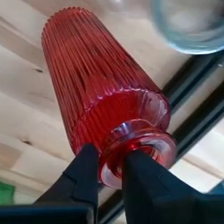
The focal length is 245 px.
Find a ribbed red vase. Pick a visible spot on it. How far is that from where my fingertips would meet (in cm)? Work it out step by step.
Where the fingertips would meet: pixel (107, 153), depth ≈ 10.9 cm
Ribbed red vase: pixel (98, 97), depth ≈ 10.8 cm
Ahead = object depth − fingertip depth = 10.8 − 10.9 = -0.1 cm
Right of the fingertips ≈ -0.4 cm
Down from the fingertips ≈ -2.5 cm
Total distance = √(ahead² + right² + down²) = √((-0.1)² + (-0.4)² + (-2.5)²) = 2.5 cm
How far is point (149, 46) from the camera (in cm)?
24.0
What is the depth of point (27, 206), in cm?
3.6
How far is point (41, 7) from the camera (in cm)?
21.0
